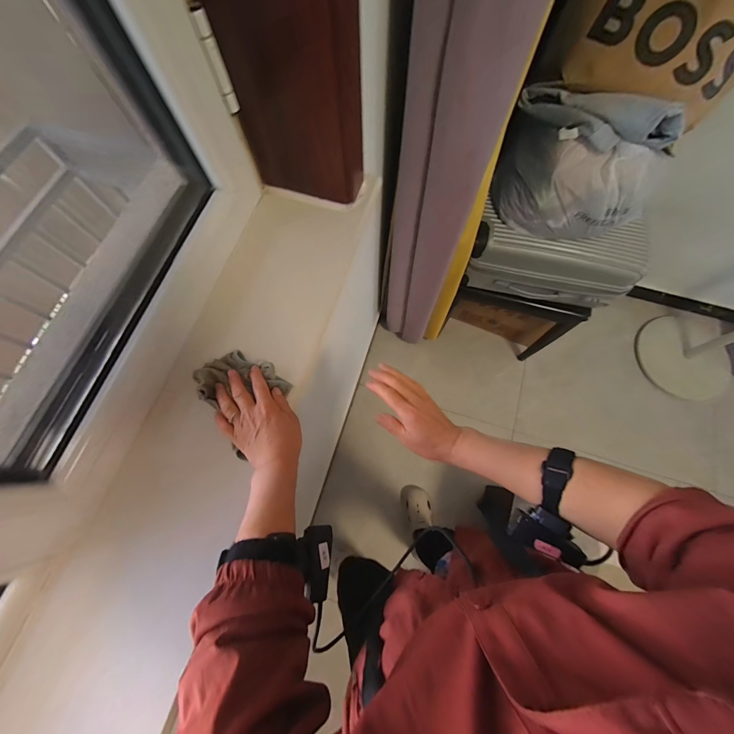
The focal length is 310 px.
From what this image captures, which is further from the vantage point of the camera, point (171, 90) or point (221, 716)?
point (171, 90)

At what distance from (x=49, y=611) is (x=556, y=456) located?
595mm

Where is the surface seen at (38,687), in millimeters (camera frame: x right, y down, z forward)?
(-374, 365, 357)

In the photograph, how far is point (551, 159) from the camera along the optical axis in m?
0.66

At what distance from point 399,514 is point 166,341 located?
965mm

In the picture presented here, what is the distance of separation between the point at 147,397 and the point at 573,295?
95.4 cm

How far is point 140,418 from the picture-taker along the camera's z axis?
0.40 m

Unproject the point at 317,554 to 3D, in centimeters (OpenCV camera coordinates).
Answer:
(-5.1, 19.2, 32.1)

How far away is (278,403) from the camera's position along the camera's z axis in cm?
40.8

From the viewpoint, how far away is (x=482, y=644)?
199 millimetres

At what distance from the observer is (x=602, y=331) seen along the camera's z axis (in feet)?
3.85

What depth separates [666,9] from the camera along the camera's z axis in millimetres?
514

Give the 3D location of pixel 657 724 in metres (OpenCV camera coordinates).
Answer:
(0.112, 0.137, 0.120)

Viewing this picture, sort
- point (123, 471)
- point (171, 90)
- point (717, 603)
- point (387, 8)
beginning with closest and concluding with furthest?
point (717, 603) → point (171, 90) → point (123, 471) → point (387, 8)

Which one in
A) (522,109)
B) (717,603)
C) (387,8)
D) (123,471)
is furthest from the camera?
(522,109)

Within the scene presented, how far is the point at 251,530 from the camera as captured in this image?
0.30 meters

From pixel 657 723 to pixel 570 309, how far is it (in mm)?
933

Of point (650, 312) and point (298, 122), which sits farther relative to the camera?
point (650, 312)

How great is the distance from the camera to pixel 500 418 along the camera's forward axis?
3.952 feet

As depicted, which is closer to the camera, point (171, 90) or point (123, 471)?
point (171, 90)

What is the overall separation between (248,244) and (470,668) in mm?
548

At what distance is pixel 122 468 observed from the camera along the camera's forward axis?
0.40 meters

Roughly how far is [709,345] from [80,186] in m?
2.12
